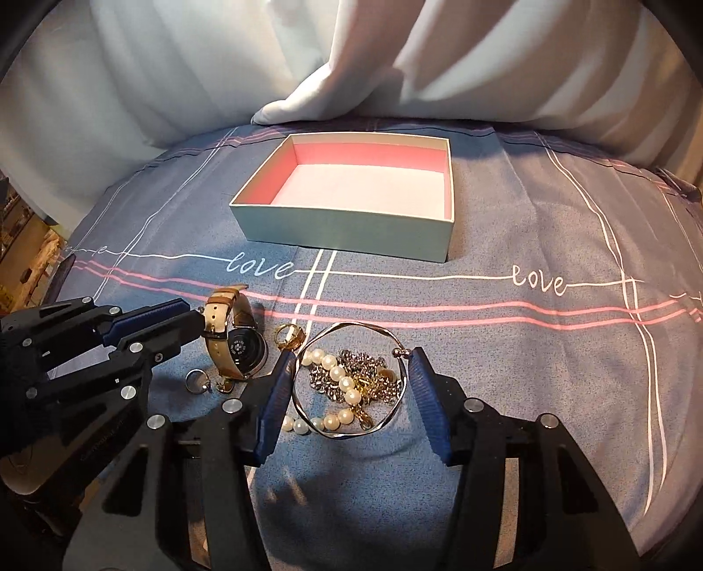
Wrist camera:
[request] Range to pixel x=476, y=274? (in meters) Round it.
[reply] The camera is 0.20m from pixel x=476, y=274.
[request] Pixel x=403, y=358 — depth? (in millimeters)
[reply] I'd estimate 170mm.
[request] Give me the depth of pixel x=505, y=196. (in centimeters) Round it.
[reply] I'd estimate 25cm.
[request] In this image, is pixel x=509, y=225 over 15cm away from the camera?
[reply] yep
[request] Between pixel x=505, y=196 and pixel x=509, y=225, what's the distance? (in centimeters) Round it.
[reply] Just about 5cm.
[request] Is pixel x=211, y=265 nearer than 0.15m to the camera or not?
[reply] nope
